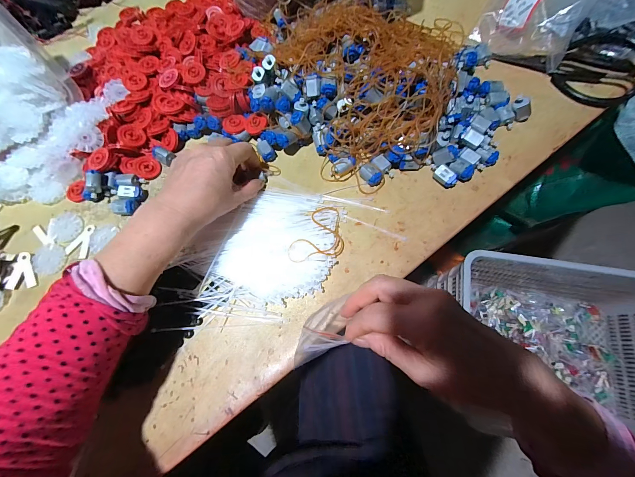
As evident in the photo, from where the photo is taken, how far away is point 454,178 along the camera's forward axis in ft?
1.111

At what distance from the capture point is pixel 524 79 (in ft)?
1.312

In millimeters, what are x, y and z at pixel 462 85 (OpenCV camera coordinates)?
(183, -192, 353)

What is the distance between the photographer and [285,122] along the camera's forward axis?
0.364 m

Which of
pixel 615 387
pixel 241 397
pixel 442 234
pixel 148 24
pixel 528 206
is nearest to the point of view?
pixel 241 397

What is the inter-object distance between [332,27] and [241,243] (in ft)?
0.957

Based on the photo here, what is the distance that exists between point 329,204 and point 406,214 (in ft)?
0.316

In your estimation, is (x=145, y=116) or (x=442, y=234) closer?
(x=442, y=234)

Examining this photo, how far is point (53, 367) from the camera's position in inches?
7.91

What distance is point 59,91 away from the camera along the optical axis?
1.273ft

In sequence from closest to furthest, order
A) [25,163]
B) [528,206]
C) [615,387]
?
[25,163] → [528,206] → [615,387]

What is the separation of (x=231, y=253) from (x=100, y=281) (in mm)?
132

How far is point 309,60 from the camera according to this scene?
36.3cm

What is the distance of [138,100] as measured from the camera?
401 mm

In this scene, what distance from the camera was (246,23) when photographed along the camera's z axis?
17.83 inches

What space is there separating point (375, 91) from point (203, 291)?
0.313 meters

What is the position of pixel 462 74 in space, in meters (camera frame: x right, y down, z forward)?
(0.180, -0.204, 0.349)

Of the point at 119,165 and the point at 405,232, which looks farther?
the point at 119,165

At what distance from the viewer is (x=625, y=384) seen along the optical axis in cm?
85.1

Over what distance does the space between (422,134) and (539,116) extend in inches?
6.95

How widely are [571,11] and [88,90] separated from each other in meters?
0.668

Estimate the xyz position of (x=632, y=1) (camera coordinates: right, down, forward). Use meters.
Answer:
(0.398, -0.300, 0.355)
